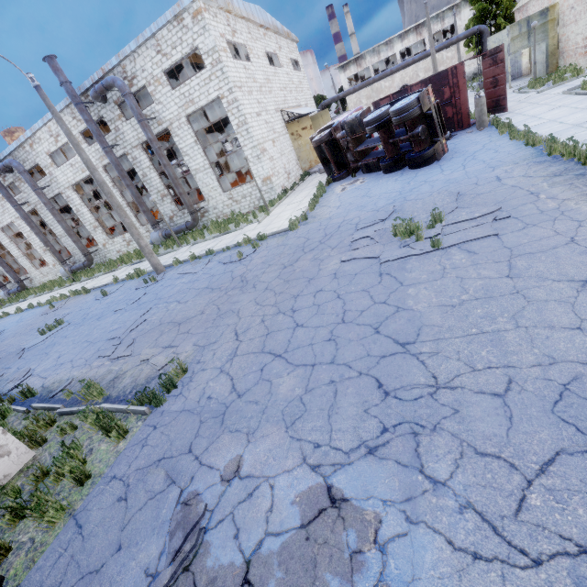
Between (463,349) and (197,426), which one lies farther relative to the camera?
(197,426)

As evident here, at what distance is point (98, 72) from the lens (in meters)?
18.8

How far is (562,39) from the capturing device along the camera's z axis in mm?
19203

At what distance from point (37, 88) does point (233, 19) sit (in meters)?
13.4

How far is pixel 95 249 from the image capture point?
92.7 feet

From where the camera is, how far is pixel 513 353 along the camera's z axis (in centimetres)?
360

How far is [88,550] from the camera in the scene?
141 inches

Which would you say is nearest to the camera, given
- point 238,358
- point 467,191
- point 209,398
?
point 209,398

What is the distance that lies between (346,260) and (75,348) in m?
9.79

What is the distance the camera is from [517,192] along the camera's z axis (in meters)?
7.26

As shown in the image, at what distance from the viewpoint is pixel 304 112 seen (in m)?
23.7

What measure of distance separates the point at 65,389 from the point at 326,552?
742cm

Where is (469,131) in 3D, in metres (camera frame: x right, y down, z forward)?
(9.00, -8.29, 15.03)

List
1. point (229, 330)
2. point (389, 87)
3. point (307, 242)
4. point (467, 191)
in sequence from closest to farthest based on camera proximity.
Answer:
point (229, 330), point (467, 191), point (307, 242), point (389, 87)

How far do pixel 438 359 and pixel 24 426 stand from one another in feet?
29.8

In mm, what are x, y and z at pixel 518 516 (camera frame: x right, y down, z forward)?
(1813, 1798, 2363)

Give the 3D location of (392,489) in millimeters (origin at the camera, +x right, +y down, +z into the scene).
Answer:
(965, 1917, 2873)

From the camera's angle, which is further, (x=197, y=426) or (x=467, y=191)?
(x=467, y=191)

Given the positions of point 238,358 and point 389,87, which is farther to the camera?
point 389,87

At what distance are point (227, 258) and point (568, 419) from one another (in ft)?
37.3

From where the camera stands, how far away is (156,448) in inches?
181

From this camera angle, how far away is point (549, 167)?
7758 mm

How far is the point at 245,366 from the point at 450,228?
221 inches
